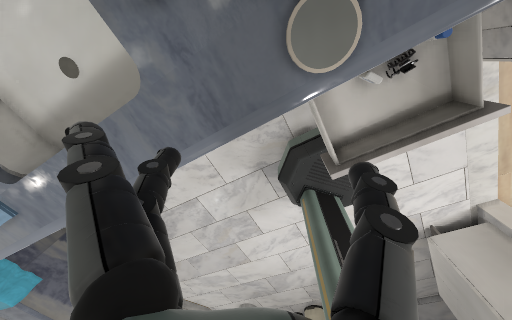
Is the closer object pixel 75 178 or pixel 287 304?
pixel 75 178

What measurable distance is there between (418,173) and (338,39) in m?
1.481

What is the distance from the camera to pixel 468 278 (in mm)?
1170

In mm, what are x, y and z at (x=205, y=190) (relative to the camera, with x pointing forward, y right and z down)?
(1500, -405, 245)

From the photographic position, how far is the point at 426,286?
188.5cm

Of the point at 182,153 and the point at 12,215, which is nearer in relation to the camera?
the point at 182,153

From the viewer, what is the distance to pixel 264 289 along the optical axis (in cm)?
211.0

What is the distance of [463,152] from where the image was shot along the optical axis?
1.209 metres

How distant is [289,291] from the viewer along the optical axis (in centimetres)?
209.5

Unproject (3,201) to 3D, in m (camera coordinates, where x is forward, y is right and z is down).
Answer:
(0.473, -0.639, 0.105)

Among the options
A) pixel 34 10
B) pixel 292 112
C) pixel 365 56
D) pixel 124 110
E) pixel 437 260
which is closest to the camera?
pixel 365 56

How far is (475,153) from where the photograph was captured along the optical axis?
3.950 feet

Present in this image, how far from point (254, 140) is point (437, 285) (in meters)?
2.155

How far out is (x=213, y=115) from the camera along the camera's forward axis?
13.03 inches

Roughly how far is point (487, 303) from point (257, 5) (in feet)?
6.048

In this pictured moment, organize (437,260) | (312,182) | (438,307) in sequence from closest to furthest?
(312,182), (437,260), (438,307)

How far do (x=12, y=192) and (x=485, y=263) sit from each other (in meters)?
2.250

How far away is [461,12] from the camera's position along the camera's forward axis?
24.4cm

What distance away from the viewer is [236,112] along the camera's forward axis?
0.326 meters

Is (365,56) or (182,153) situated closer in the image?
(365,56)

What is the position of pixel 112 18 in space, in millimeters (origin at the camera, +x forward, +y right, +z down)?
(273, -210, -207)

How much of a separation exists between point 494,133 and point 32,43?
2097 millimetres

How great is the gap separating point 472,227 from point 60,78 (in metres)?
2.362
